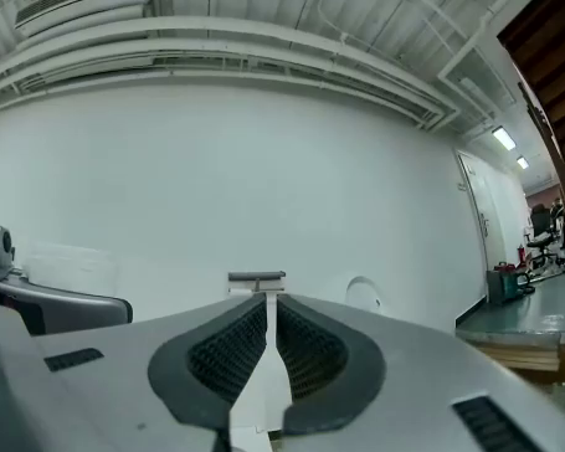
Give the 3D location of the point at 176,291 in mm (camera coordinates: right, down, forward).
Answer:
(-567, 369, 923)

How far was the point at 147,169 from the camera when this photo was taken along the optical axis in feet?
3.250

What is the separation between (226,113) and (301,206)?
0.908m

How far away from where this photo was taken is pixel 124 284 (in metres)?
0.845

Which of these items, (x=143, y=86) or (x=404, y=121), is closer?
(x=143, y=86)

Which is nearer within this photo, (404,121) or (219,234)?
(219,234)

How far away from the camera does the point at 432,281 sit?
1.468 metres

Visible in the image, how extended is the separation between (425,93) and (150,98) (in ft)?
8.852

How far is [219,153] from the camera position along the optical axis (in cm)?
114.7

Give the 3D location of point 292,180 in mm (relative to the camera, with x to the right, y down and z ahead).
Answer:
(70, -310, 1257)

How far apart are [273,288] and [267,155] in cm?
87.1

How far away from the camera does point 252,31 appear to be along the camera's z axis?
85.7 centimetres

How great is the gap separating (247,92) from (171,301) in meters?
1.635

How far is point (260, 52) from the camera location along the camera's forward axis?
1023 mm

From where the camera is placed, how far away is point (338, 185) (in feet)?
4.460

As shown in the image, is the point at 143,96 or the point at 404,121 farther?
the point at 404,121

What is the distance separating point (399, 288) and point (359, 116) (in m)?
1.635

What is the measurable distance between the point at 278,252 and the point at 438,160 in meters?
2.398

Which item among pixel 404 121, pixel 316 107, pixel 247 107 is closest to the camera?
pixel 247 107

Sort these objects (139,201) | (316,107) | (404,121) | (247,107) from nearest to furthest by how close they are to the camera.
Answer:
1. (139,201)
2. (247,107)
3. (316,107)
4. (404,121)

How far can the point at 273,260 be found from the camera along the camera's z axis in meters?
1.108

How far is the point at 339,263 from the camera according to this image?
1228mm

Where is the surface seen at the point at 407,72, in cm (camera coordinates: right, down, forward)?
(120.1, -136.8, 121.8)
